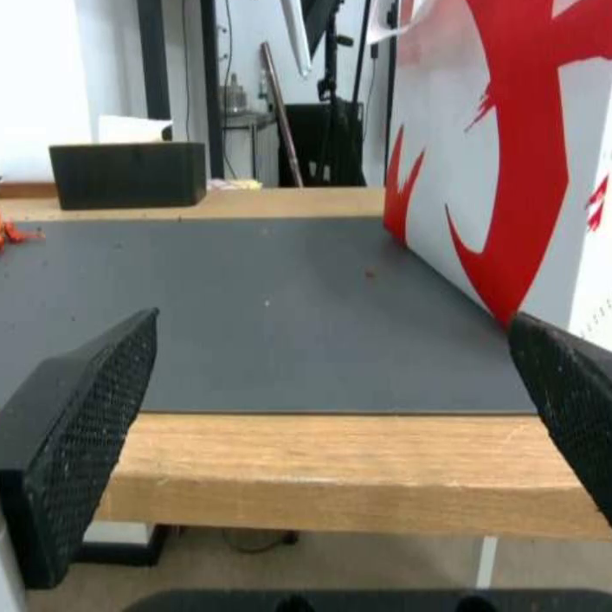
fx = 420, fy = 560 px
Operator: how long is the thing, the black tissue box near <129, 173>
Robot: Somewhere around 236 millimetres.
